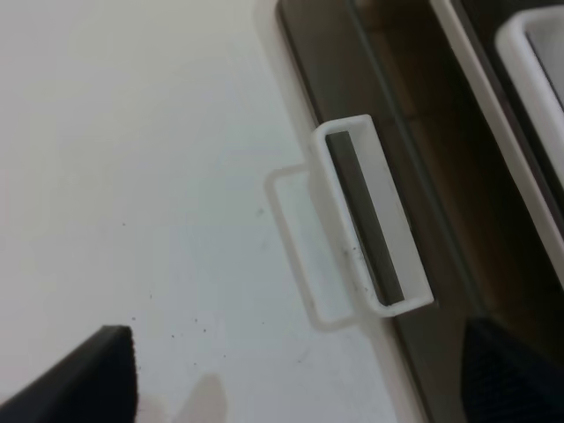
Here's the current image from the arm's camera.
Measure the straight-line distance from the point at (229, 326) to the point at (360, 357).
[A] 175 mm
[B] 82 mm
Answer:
[B]
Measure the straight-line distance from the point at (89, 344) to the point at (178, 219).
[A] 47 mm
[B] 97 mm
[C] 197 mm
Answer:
[C]
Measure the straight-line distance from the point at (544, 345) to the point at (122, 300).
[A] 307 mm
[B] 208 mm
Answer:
[B]
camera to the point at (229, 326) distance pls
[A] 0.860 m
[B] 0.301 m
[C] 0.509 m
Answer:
[B]
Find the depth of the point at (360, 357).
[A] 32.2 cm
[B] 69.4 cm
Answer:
[A]
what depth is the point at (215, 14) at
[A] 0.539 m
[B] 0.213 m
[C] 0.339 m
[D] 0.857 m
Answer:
[C]
